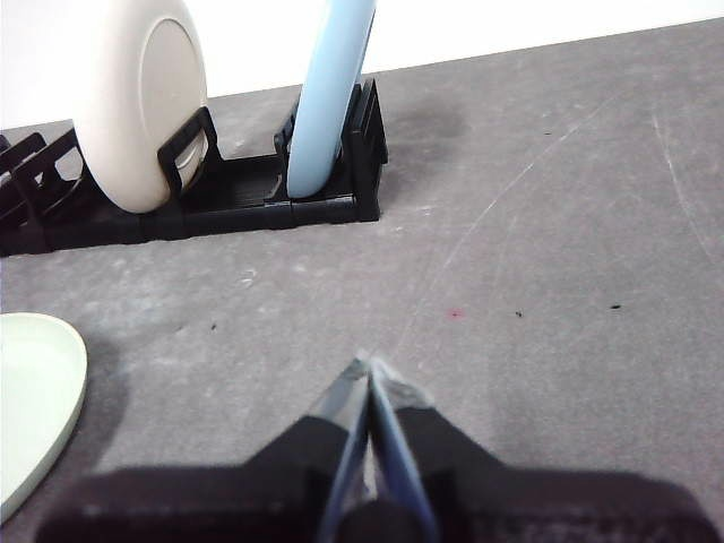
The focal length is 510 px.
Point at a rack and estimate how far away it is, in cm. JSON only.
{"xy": [238, 195], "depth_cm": 47.0}
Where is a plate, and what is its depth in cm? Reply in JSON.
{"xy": [141, 85], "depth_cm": 36.7}
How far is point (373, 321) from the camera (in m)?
0.31
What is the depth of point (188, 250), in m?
0.42
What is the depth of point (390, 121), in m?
0.57
